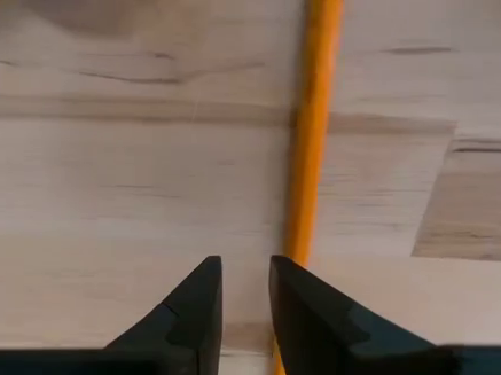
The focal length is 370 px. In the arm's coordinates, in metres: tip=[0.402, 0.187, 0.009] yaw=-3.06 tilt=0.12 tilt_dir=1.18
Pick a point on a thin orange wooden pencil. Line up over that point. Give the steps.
Thin orange wooden pencil: pixel (320, 63)
Spot straight below the gripper: (249, 248)
Offset right in the picture ~ 0.016 m
Offset up in the picture ~ 0.056 m
Picture right, in the arm's axes = (cos(yaw), sin(yaw)) = (cos(-3.06), sin(-3.06)) = (-0.997, -0.082)
Picture up, in the arm's axes = (-sin(yaw), cos(yaw)) = (0.082, -0.997)
Move = offset right * picture right + offset up * picture up = 0.016 * (-0.997, -0.082) + 0.056 * (0.082, -0.997) = (-0.011, -0.057) m
Target = tip + move = (0.402, 0.187) + (-0.011, -0.057) = (0.391, 0.130) m
Length of the move = sqrt((-0.011)**2 + (-0.057)**2) = 0.058 m
Lined up before moving (within 0.02 m)? 0.058 >= 0.02, so no
